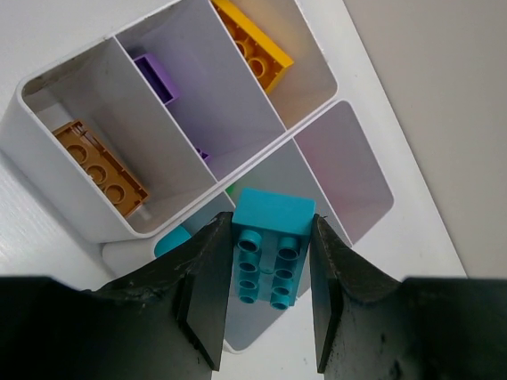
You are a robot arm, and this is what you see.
### Which side of the teal studded lego at (268, 257), left or right from the camera's view, is farther from the orange lego at (101, 167) for a hand to reach in?
Right

### Which sits closer to the frame's right border: the orange lego at (101, 167) or the teal studded lego at (268, 257)?
The teal studded lego

### If the two objects were actually the same size, which would look bigger in the image, the teal studded lego at (268, 257) or the orange lego at (101, 167)?
The teal studded lego

### Reading the picture downward from its upper edge, which comes last, the yellow lego at (254, 44) or the teal studded lego at (268, 257)?
The teal studded lego

### Would the teal studded lego at (268, 257) need a longer hook than the orange lego at (101, 167) to pull it in to the camera?
No

